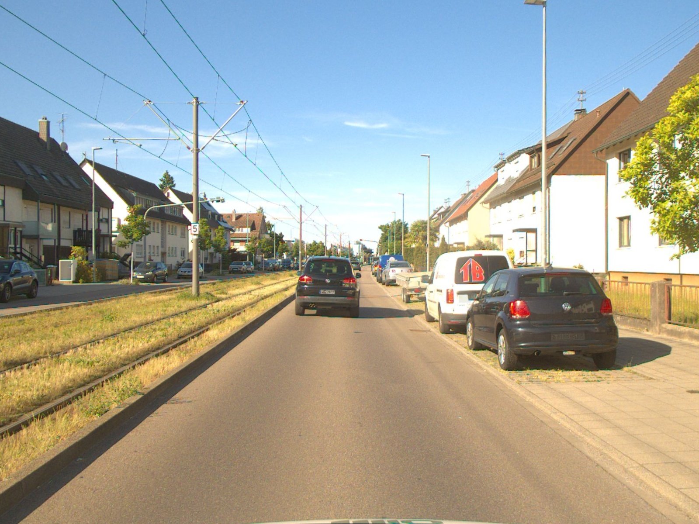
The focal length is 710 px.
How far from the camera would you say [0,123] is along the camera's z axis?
57.2m

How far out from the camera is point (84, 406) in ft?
21.8

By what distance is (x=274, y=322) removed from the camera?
58.8 feet

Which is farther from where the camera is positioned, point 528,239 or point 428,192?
point 428,192

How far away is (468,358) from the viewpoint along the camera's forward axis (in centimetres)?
1204

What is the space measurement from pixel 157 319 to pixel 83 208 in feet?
144

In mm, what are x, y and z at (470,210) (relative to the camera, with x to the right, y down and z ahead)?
(12090, -4931, 70431)

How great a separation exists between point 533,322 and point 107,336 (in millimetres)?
8534

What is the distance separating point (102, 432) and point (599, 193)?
3851 centimetres

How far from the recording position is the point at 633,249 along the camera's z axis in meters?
29.3

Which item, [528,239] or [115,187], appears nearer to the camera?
[528,239]

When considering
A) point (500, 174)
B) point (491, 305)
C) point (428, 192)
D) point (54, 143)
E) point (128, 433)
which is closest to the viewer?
point (128, 433)

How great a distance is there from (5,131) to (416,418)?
58.2 m

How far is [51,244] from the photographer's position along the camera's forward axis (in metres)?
54.7

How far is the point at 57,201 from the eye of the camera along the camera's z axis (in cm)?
5292

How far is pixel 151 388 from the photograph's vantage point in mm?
8260

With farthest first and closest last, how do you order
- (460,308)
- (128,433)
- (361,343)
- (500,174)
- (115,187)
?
(115,187)
(500,174)
(460,308)
(361,343)
(128,433)

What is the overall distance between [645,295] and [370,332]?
591cm

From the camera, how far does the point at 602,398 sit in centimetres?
804

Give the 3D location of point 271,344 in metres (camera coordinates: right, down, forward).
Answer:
(-1.48, 1.48, 13.30)

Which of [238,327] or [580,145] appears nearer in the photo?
[238,327]

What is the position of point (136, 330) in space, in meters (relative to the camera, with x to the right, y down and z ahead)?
(-4.72, 1.46, 15.70)

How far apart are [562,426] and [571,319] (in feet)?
10.6
